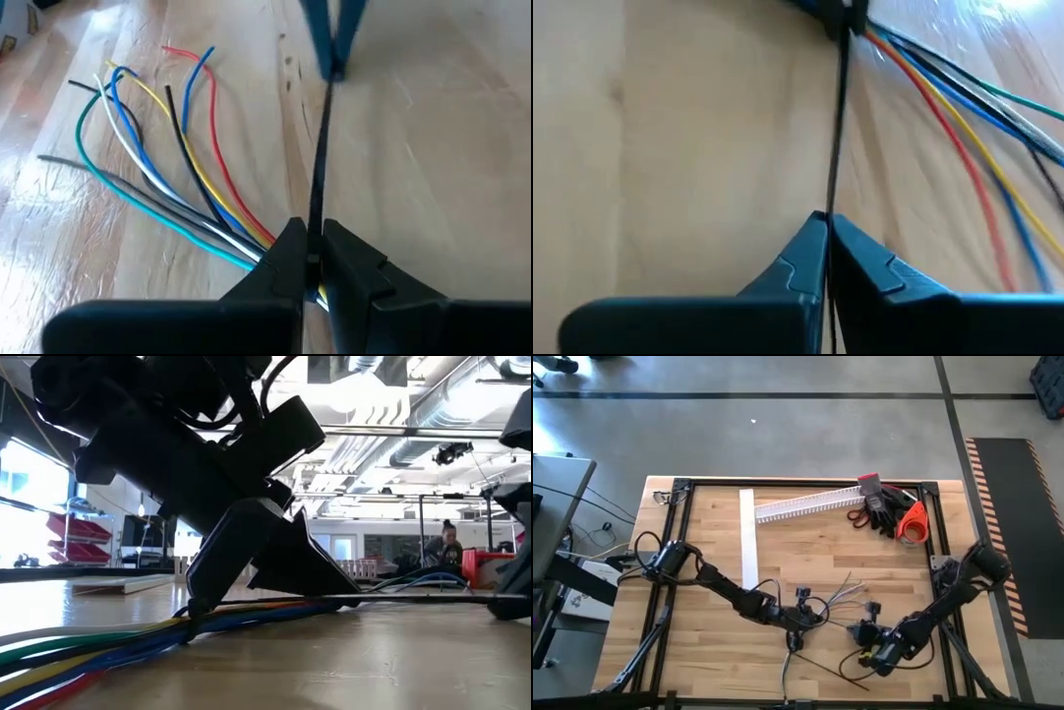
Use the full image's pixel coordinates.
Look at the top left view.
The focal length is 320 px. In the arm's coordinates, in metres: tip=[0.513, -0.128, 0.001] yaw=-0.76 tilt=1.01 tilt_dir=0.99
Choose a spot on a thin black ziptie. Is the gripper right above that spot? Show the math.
Thin black ziptie: pixel (320, 147)
Going straight down, the gripper lands at: (316, 246)
Offset right in the image ≈ 0.005 m
Offset up in the image ≈ 0.045 m
Image right, in the arm's axes = (cos(yaw), sin(yaw)) = (cos(-0.76), sin(-0.76)) = (0.725, -0.689)
Image up, in the arm's axes = (-sin(yaw), cos(yaw)) = (0.689, 0.725)
Move = offset right × image right + offset up × image up = 0.005 × (0.725, -0.689) + 0.045 × (0.689, 0.725) = (0.035, 0.029) m
Target = tip + move = (0.513, -0.128) + (0.035, 0.029) = (0.548, -0.099) m
Distance to move = √(0.035² + 0.029²) = 0.045 m
Lined up (within 0.02 m)? 0.045 ≥ 0.02, so no
